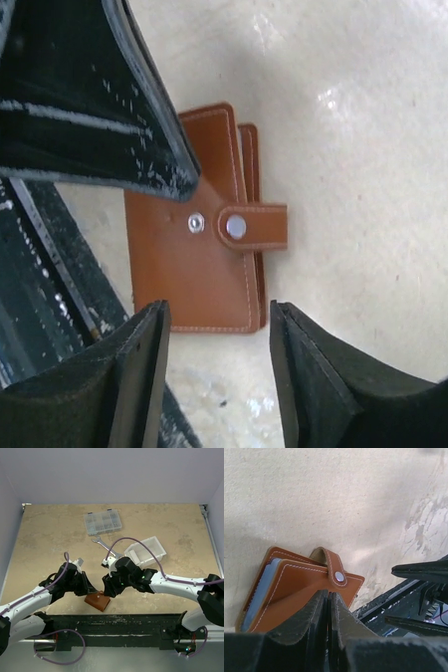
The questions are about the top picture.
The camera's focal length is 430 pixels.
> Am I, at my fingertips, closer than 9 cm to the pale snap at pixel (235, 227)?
yes
